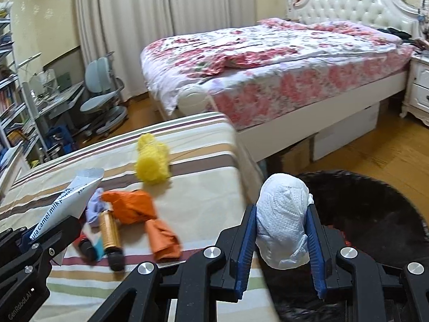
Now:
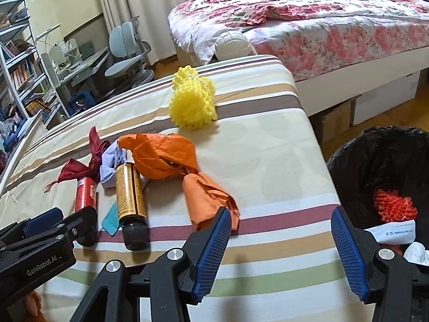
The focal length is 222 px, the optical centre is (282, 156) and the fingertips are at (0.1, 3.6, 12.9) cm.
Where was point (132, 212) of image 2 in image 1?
[113, 245]
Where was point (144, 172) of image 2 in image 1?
[119, 218]
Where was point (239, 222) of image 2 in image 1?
[181, 253]
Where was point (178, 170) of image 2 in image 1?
[141, 217]
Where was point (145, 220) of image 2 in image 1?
[121, 251]
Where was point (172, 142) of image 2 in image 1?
[137, 198]
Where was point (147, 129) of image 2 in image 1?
[120, 181]
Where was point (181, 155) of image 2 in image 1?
[143, 207]
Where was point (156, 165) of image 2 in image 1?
[127, 214]
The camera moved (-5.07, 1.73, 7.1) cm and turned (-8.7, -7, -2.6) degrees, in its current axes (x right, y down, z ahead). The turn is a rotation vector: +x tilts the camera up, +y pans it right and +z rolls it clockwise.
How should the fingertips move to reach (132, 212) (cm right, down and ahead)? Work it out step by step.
Same point in image 1: (113, 245)
Lens distortion: too large to triangulate
Depth ≈ 12.8 cm
Right of the camera ≈ -10.7 cm
Down from the camera ≈ 4.0 cm
Offset = (right, down, depth) - fingertips = (-10.7, 4.0, 12.8) - (0.1, 3.6, 12.9) = (-10.8, 0.4, -0.1) cm
Is that point where the fingertips would close? no
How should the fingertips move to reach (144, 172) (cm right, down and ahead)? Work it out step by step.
Same point in image 1: (119, 218)
Lens distortion: too large to triangulate
Depth ≈ 14.7 cm
Right of the camera ≈ -10.6 cm
Down from the camera ≈ 1.2 cm
Offset = (right, down, depth) - fingertips = (-10.6, 1.2, 14.7) - (0.1, 3.6, 12.9) = (-10.7, -2.4, 1.8) cm
Is that point where the fingertips would close? no
